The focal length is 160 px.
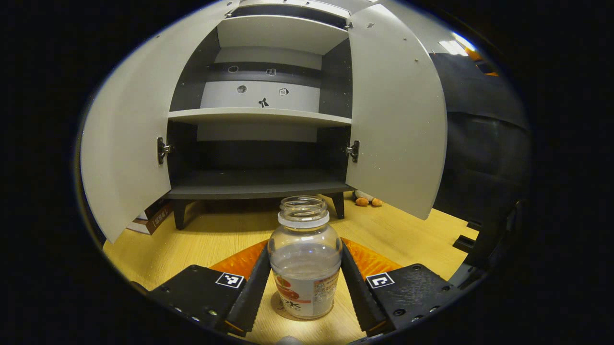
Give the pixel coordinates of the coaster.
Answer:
(283,310)

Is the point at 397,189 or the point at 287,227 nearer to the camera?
the point at 287,227

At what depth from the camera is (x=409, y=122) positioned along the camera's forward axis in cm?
21.0

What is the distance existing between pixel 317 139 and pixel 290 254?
20.71 inches

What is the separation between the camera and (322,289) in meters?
0.09

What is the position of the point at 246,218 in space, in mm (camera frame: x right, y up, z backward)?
(-171, -142, -395)

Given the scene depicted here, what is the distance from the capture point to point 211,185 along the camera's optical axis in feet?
1.03

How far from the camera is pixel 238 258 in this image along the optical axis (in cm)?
9.8

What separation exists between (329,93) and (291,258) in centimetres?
56.7

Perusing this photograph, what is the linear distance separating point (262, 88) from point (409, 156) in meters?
0.54

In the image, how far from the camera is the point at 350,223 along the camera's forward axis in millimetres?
416

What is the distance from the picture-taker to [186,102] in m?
0.28

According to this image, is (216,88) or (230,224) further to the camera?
(216,88)

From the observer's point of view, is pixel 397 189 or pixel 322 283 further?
pixel 397 189

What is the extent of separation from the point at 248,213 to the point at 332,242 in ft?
1.25

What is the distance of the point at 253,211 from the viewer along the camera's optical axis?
436 millimetres

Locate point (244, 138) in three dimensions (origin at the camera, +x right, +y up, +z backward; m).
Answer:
(-0.216, 0.141, -0.487)

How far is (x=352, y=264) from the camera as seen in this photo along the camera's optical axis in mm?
92
